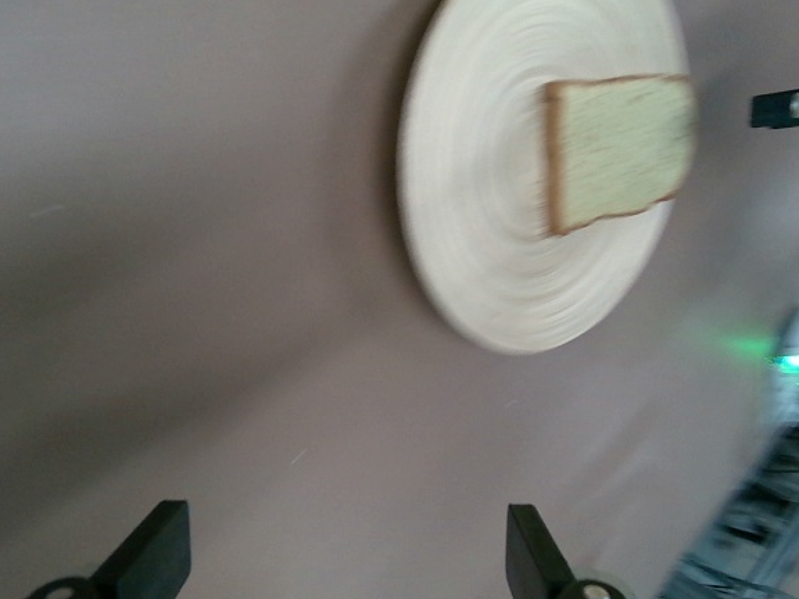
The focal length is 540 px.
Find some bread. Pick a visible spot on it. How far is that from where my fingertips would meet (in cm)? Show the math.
Where the fingertips would meet: pixel (350, 514), depth ≈ 16.4 cm
Bread: pixel (619, 132), depth ≈ 42.2 cm
Forward = object depth - fingertip depth = 42.2 - 16.4 = 25.8 cm
Right of the fingertips ≈ 19.6 cm
Down from the fingertips ≈ -20.3 cm
Straight-line distance = sqrt(forward^2 + right^2 + down^2) = sqrt(25.8^2 + 19.6^2 + (-20.3)^2) = 38.2 cm
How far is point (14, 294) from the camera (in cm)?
25.0
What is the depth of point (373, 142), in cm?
34.1
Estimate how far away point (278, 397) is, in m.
0.34
